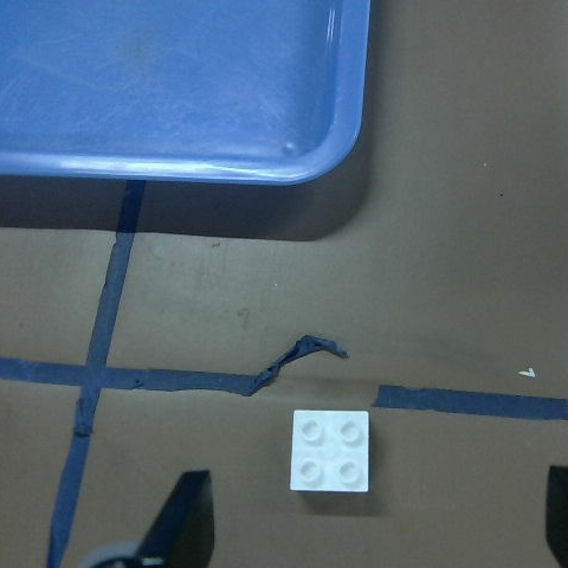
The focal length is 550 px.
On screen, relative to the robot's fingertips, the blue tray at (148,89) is higher.
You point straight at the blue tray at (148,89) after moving 11.9 cm left and 15.0 cm up.
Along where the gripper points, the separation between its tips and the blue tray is 16.9 cm.
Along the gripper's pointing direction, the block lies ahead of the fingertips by 6.6 cm.
